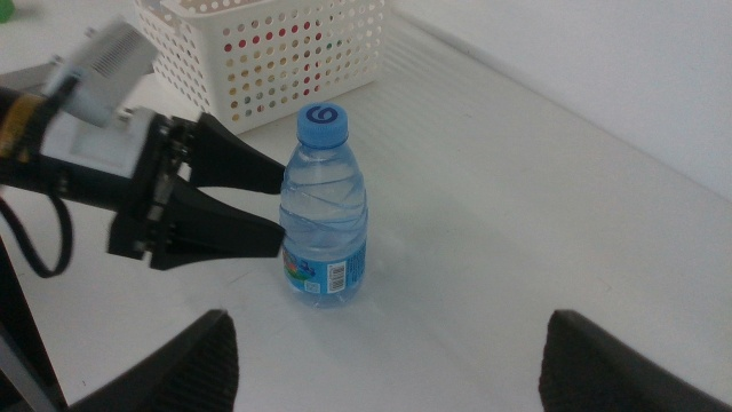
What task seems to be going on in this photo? A robot arm seems to be grasping or releasing something on a white table.
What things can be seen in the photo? Water bottle, white basket, robot arm, gripper fingers, white table
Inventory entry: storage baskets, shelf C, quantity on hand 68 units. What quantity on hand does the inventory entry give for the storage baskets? 68 units
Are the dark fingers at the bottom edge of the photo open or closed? They are open, with a wide gap between them.
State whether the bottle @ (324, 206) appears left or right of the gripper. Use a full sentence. For alignment with the bottle @ (324, 206), the direction of travel is left.
